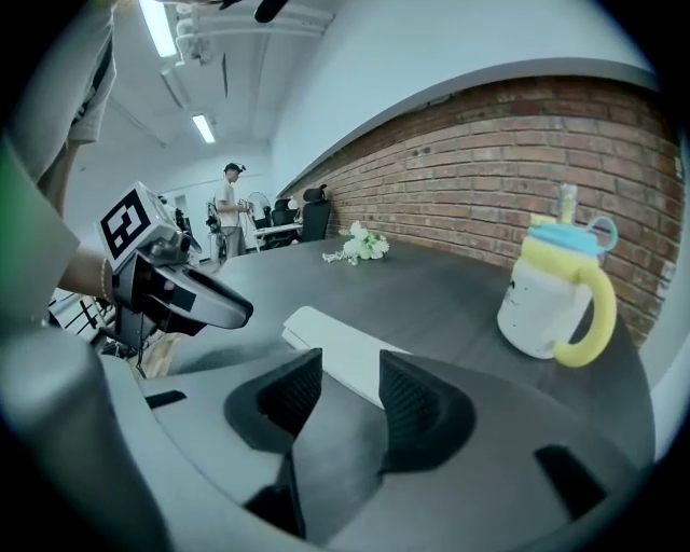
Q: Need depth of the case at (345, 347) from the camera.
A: 16.4 cm.
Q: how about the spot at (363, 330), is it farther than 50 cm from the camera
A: Nope.
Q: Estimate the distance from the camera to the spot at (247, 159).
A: 331.4 cm.
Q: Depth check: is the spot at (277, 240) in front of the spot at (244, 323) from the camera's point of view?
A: Nope.
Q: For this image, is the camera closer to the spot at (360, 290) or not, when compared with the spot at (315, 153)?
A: Yep.
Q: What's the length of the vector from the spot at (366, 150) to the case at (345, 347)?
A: 122.9 cm.
